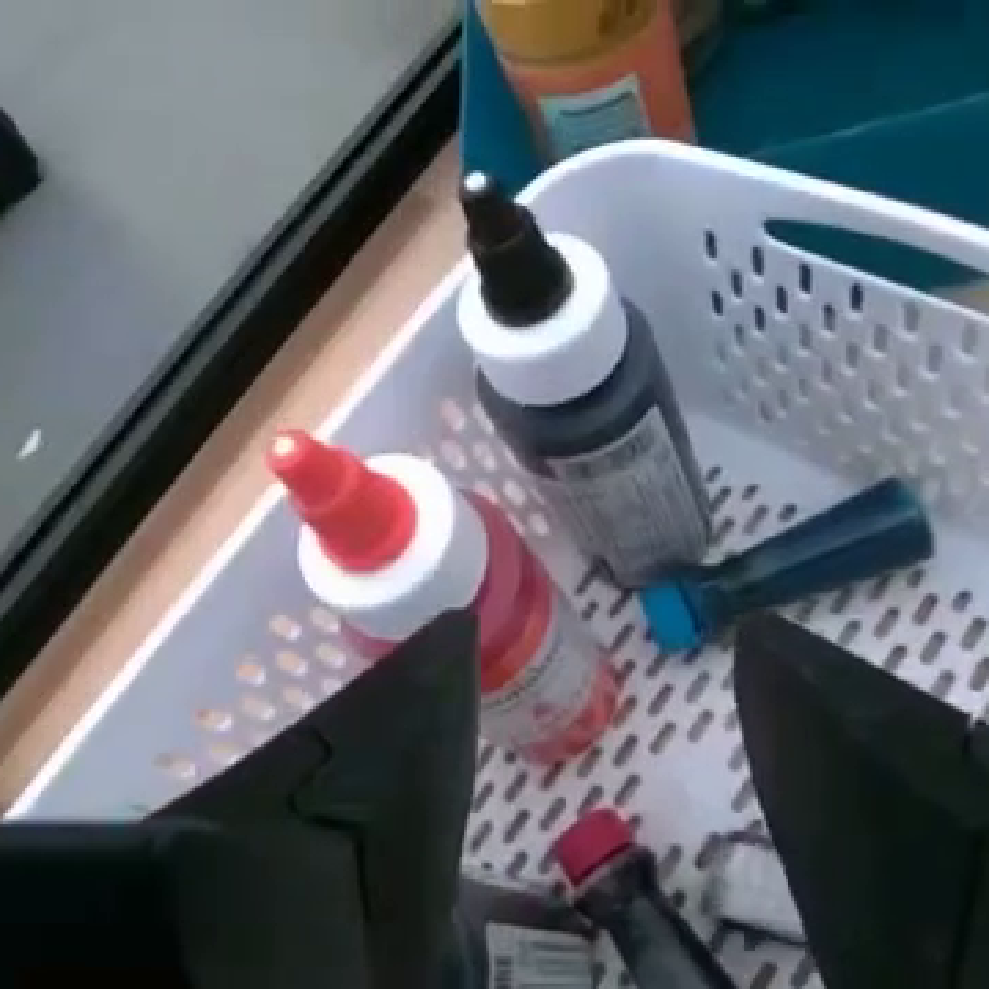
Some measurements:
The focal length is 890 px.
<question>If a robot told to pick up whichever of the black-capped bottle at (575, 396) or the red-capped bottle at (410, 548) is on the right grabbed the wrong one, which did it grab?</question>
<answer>the red-capped bottle</answer>
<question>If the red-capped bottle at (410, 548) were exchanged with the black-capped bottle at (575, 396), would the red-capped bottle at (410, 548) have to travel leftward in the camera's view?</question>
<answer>no</answer>
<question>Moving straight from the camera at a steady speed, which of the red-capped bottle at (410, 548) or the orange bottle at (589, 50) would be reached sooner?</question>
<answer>the red-capped bottle</answer>
